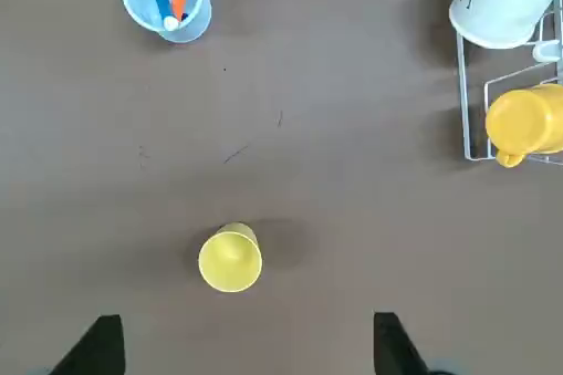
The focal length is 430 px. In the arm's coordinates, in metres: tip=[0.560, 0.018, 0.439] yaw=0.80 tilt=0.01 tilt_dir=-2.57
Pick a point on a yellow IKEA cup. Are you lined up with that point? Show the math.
Yellow IKEA cup: pixel (231, 257)
Where the gripper would land: (275, 170)
Error right in the picture ≈ -0.060 m
Error up in the picture ≈ -0.116 m
Picture right, in the arm's axes = (cos(yaw), sin(yaw)) = (cos(0.80), sin(0.80)) = (0.697, 0.717)
Picture up, in the arm's axes = (-sin(yaw), cos(yaw)) = (-0.717, 0.697)
Move = error right * picture right + error up * picture up = -0.060 * (0.697, 0.717) + (-0.116) * (-0.717, 0.697) = (0.041, -0.124) m
Target = tip + move = (0.560, 0.018) + (0.041, -0.124) = (0.601, -0.106) m
Length of the move = sqrt(0.041^2 + (-0.124)^2) = 0.131 m
Lined up (within 0.02 m)? 0.131 >= 0.02, so no
